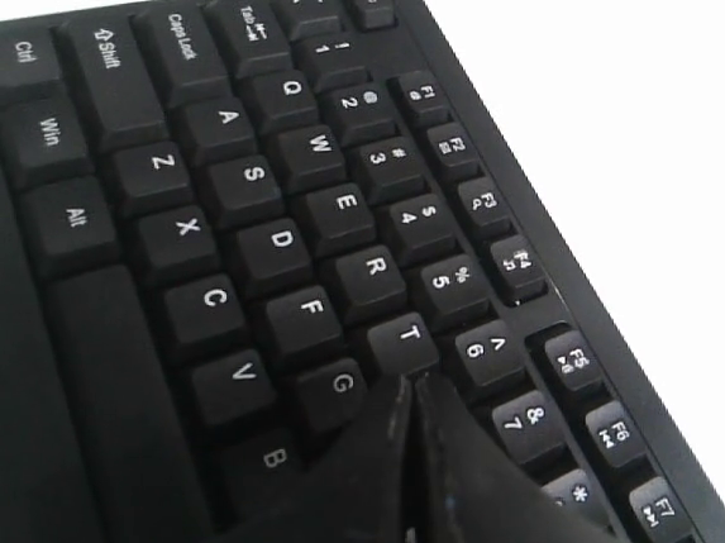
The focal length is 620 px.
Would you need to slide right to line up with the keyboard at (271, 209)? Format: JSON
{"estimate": false}
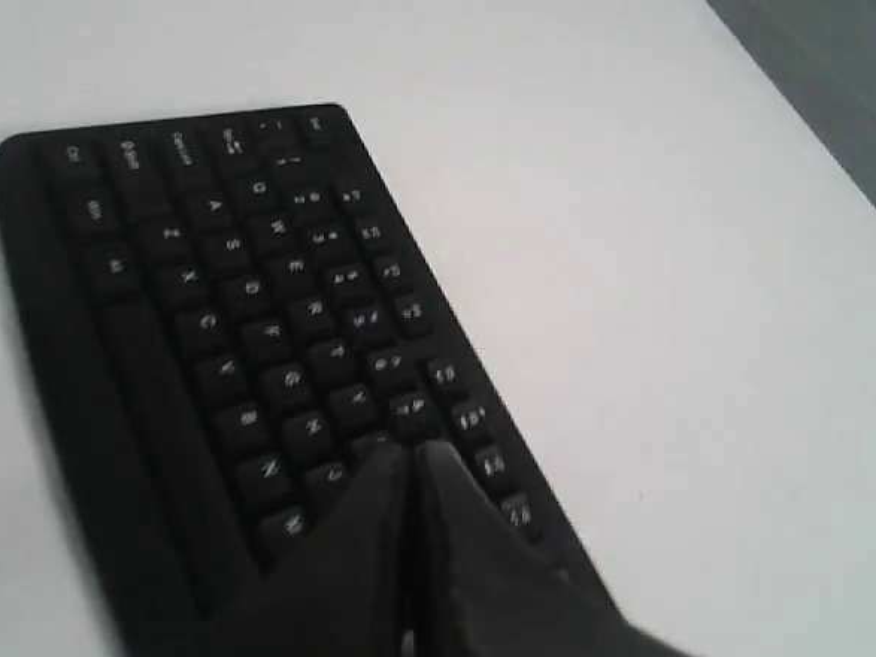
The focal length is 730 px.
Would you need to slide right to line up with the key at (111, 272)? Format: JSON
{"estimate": false}
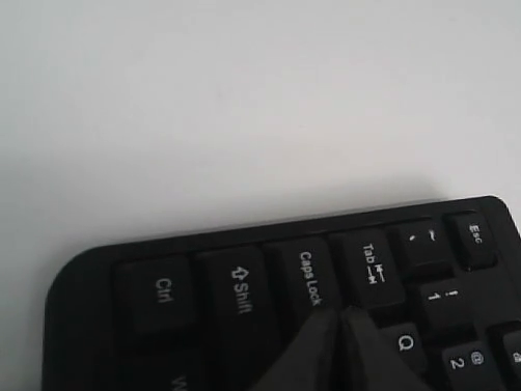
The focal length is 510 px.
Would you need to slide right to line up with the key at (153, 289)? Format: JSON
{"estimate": false}
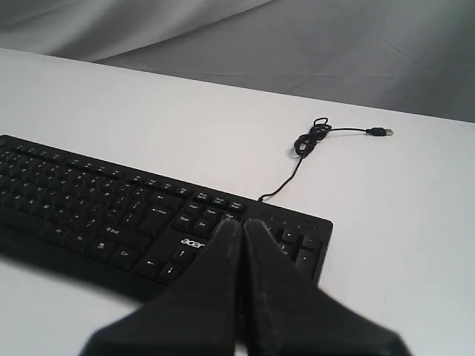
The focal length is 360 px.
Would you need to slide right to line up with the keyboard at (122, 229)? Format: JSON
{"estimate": false}
